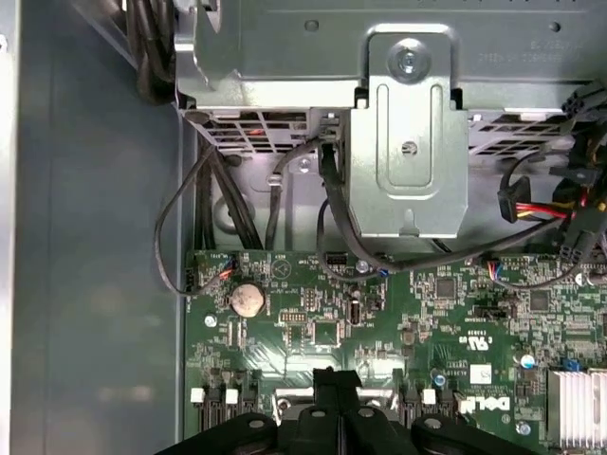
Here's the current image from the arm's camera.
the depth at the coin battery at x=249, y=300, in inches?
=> Approx. 9.0 in
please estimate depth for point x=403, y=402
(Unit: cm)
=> Approx. 22.5 cm
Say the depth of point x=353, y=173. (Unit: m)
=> Approx. 0.153 m
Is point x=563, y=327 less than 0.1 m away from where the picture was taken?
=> No
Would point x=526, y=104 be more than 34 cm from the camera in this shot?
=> No
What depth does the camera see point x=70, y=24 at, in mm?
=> Approx. 125 mm
